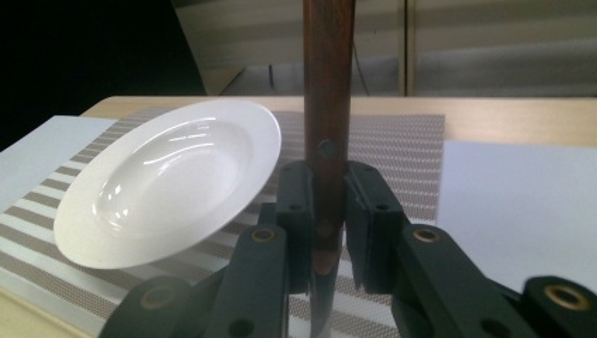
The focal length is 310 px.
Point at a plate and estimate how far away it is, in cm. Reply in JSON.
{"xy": [171, 182], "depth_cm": 31.0}
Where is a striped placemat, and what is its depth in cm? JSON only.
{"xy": [396, 142], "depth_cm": 28.7}
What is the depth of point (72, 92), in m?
0.862
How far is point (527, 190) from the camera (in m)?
0.215
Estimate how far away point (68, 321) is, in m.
0.211
